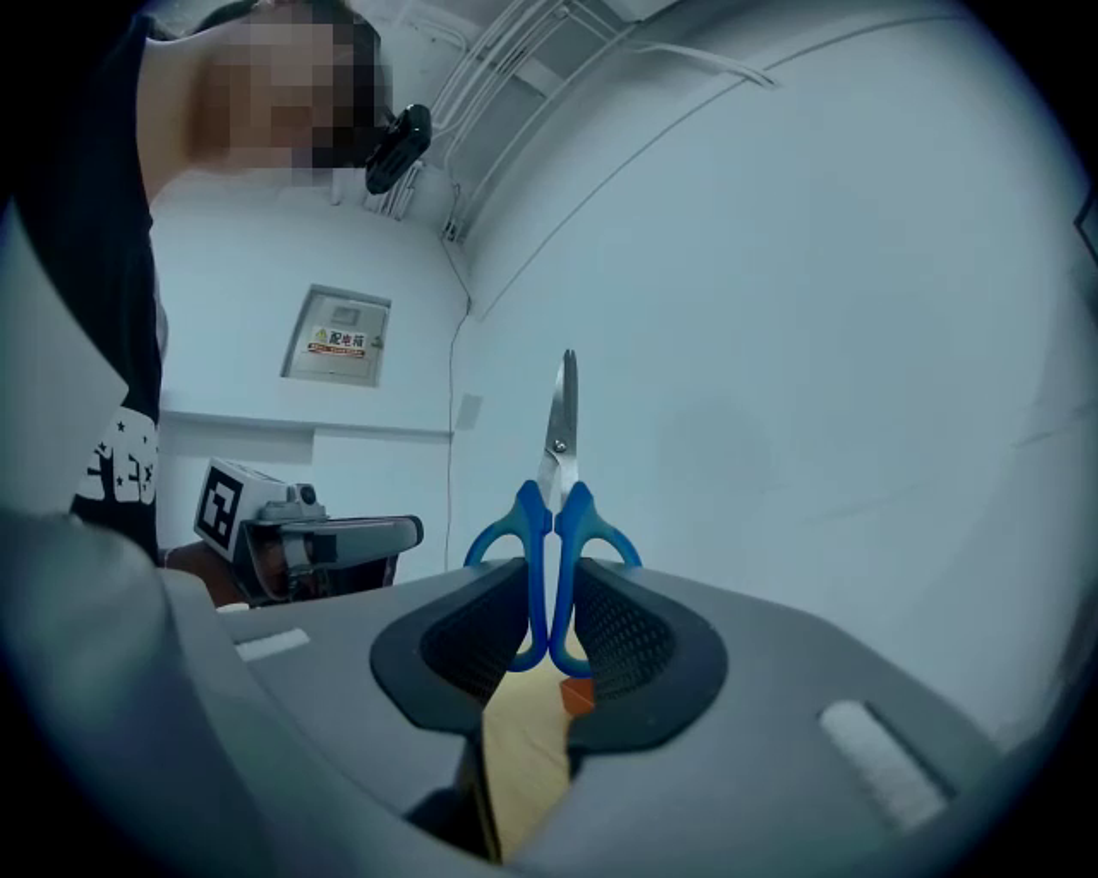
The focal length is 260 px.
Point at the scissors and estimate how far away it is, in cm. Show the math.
Pixel: (527, 520)
Edge pixels: (517, 499), (637, 554)
Size in pixels = √((637 - 517)² + (554 - 499)²) = 132 px
Real size ≈ 6.0 cm
Distance = focal length × real size / size in pixels = 260 × 6.0 / 132 = 11.8 cm
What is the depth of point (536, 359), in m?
0.978
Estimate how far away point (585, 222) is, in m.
0.799
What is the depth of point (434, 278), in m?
1.449
